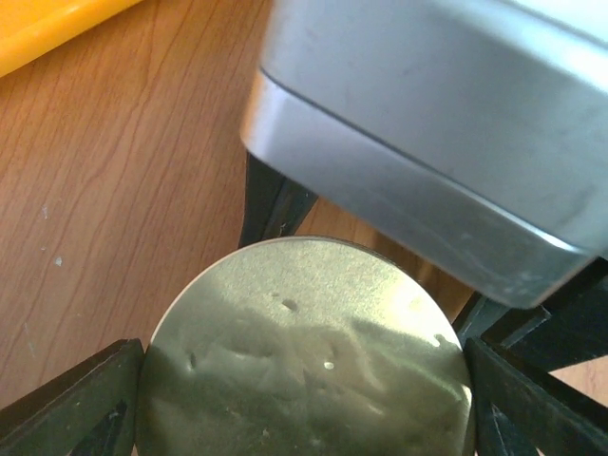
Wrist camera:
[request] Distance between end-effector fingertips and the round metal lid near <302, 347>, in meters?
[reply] 0.009 meters
